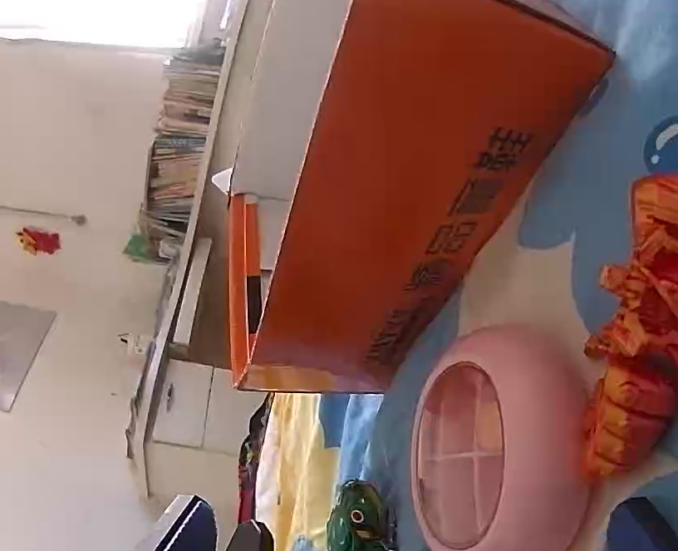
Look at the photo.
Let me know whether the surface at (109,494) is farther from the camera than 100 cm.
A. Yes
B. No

A.

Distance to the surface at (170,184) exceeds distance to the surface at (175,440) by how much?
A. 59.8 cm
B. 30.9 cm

A.

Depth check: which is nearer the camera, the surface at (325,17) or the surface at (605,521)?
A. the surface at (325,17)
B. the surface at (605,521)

B.

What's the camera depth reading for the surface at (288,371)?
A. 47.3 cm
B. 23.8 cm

B.

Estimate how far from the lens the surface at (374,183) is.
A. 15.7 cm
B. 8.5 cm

A.

